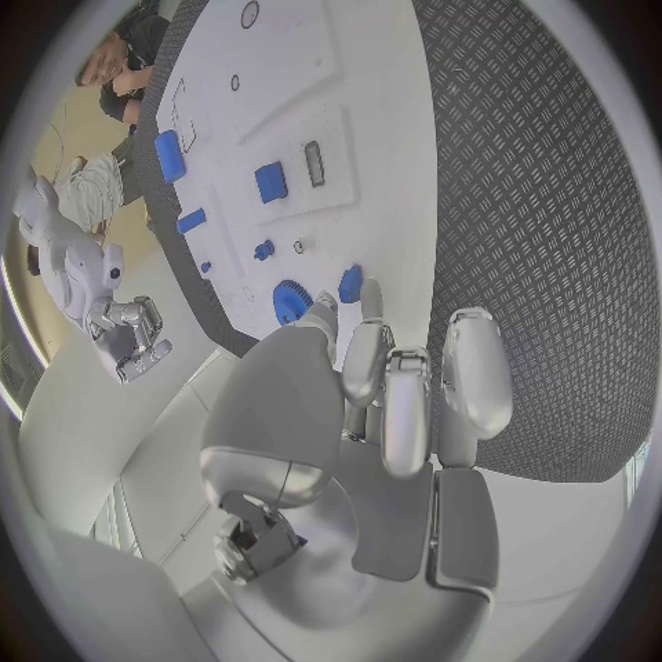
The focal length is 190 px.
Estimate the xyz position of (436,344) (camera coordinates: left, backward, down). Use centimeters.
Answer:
(-8.8, -14.9, 0.9)

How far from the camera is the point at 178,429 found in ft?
2.709

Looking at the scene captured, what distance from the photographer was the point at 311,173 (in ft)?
0.376

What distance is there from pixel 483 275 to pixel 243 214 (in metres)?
0.224

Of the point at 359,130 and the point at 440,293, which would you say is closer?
the point at 359,130

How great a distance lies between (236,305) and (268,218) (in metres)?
0.189

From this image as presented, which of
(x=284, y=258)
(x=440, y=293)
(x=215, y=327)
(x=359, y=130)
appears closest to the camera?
(x=359, y=130)

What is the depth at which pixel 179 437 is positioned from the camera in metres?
0.788

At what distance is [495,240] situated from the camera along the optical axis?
8.6 cm

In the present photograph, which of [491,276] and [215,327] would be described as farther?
[215,327]

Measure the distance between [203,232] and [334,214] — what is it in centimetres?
21.5

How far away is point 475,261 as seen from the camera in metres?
0.101

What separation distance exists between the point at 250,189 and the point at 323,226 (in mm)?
85

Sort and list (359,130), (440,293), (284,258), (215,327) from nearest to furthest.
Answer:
1. (359,130)
2. (440,293)
3. (284,258)
4. (215,327)

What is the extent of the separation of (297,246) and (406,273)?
0.288ft

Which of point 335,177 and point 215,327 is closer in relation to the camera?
point 335,177

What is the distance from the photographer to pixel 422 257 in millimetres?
115

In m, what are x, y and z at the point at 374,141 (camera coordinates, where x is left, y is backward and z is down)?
(-0.023, -0.088, -0.090)

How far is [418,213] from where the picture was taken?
101 mm

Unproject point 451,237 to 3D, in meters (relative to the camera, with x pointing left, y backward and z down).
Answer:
(-0.076, -0.103, -0.049)

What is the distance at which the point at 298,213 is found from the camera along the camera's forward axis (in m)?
0.140

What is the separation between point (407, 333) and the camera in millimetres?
154
